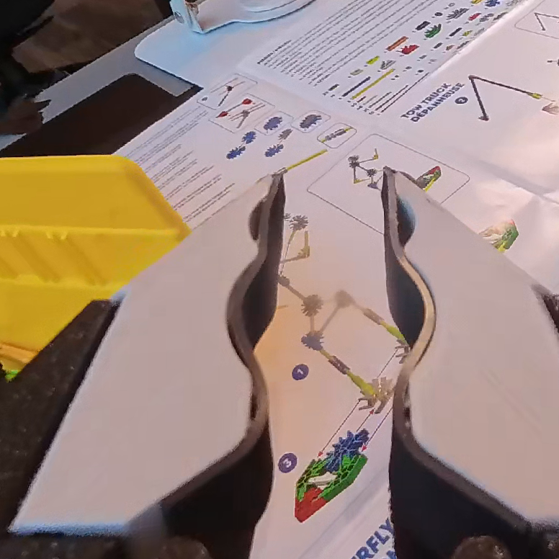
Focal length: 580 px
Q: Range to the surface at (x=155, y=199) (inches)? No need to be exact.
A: 7 inches
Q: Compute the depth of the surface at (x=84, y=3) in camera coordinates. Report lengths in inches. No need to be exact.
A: 122 inches
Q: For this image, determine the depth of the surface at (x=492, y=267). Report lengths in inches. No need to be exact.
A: 4 inches
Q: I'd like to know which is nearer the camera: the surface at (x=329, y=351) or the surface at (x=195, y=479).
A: the surface at (x=195, y=479)
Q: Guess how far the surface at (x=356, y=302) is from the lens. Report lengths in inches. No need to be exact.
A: 9 inches
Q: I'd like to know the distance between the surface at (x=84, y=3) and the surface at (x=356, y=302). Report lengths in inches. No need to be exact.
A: 133 inches
